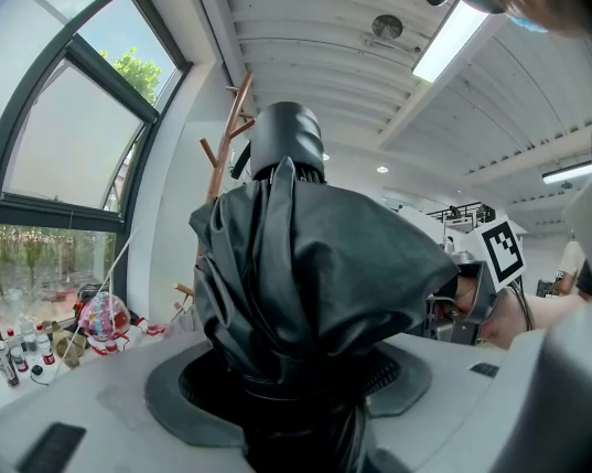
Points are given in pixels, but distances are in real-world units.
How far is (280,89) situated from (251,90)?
358 millimetres

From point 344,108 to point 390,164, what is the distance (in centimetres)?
130.4

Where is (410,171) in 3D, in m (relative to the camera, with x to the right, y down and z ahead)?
(2.045, -1.167, 2.580)

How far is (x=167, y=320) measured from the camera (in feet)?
2.765

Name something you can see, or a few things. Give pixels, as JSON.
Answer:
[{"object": "umbrella", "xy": [294, 282]}]

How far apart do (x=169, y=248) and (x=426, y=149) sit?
327.5cm

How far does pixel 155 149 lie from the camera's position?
0.898 metres

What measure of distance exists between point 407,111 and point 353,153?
3.441 feet

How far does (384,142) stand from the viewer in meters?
2.036

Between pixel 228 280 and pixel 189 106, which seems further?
pixel 189 106

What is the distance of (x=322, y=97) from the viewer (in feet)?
5.504

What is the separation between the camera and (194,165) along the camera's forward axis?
0.901 m

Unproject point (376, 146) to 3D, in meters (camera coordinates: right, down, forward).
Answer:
(1.173, -1.315, 2.156)

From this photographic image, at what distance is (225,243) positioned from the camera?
0.068 m

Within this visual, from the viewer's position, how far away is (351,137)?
2162 mm

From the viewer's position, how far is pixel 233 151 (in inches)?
38.27

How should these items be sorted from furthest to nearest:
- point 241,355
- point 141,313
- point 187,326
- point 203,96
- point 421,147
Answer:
point 421,147 → point 203,96 → point 141,313 → point 187,326 → point 241,355

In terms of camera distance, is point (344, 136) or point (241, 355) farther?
point (344, 136)
